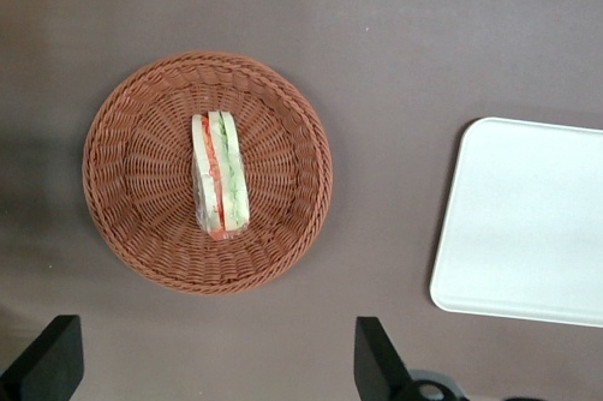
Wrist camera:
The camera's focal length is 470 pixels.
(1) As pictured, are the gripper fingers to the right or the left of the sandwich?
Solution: right
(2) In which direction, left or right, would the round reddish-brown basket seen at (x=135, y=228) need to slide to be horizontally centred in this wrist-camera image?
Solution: right
